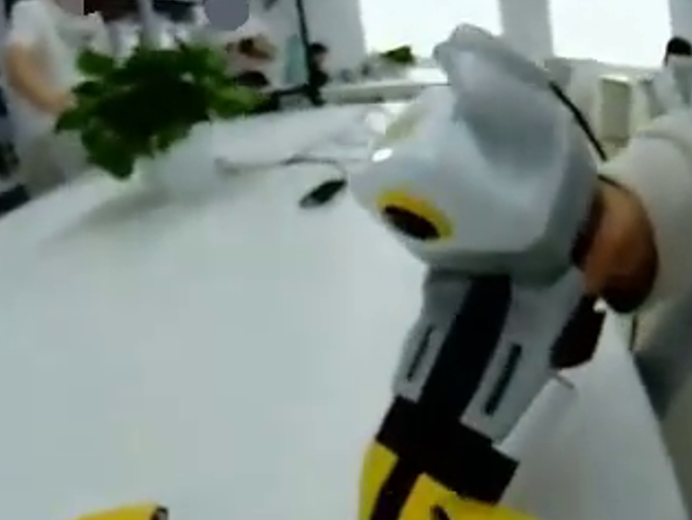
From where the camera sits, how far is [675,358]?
0.858 ft

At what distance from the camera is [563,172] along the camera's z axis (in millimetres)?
140

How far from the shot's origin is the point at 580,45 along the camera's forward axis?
4410 mm

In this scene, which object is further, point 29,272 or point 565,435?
point 29,272

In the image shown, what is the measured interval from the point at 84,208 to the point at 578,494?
0.961 meters

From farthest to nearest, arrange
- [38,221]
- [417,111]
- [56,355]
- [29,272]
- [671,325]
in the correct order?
1. [38,221]
2. [29,272]
3. [56,355]
4. [671,325]
5. [417,111]

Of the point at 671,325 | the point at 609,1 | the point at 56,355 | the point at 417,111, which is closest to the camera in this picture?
the point at 417,111

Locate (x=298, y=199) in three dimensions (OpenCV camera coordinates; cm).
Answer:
(-7.0, -9.2, 70.0)

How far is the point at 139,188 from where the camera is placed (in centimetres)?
93.7

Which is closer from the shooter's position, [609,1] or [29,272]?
[29,272]

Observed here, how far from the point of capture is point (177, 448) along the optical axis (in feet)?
0.837

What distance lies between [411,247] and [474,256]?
2.8 centimetres

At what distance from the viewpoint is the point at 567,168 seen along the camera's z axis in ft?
0.463

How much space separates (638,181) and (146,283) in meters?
0.468

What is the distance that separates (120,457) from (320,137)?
1.032 m

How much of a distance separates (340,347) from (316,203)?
354mm

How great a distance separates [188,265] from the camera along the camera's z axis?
51.5 centimetres

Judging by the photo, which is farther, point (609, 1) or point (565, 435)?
point (609, 1)

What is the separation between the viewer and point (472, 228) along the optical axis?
0.149 m

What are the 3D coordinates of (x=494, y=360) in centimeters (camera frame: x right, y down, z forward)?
(5.4, 3.5, 16.0)

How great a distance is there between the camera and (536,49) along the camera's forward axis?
14.942 ft

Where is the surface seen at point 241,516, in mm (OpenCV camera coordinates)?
(-51, 130, 208)

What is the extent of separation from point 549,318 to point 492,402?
0.115 ft
